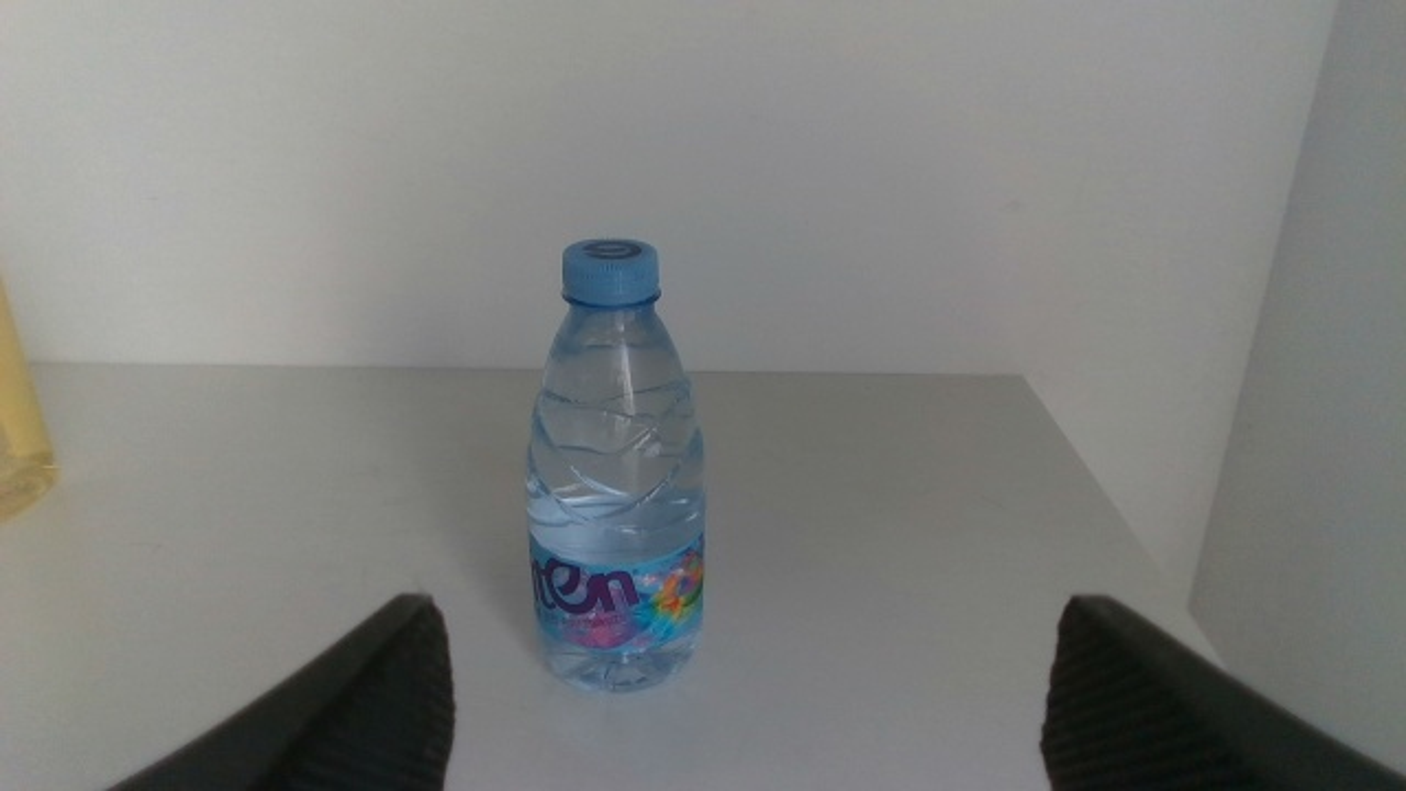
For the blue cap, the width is 3 cm.
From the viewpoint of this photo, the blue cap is 32 cm away.
